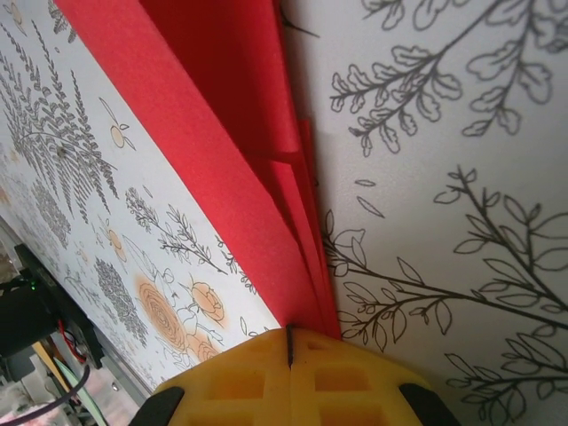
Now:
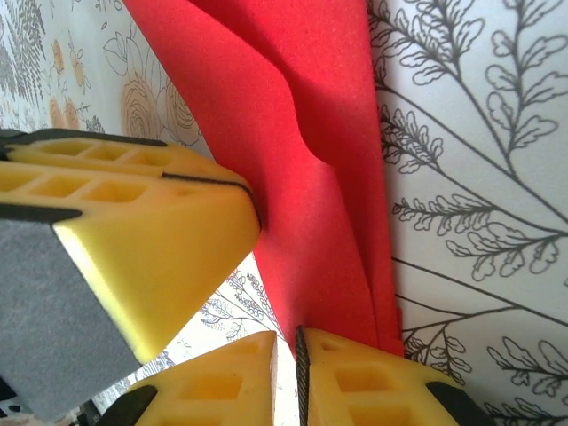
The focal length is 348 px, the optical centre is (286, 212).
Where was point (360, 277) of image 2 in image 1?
moved
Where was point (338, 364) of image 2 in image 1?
on the gripper
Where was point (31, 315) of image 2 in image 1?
out of view
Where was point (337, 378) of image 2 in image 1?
on the gripper
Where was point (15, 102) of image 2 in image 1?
out of view
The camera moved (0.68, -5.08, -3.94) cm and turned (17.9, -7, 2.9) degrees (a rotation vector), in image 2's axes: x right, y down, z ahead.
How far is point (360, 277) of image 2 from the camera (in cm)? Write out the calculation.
Match in image 1: it moved, so can't triangulate
Estimated depth: about 7.2 cm
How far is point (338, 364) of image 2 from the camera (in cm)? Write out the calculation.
Match in image 1: it moves with the camera, so can't triangulate
Estimated depth: about 7.0 cm
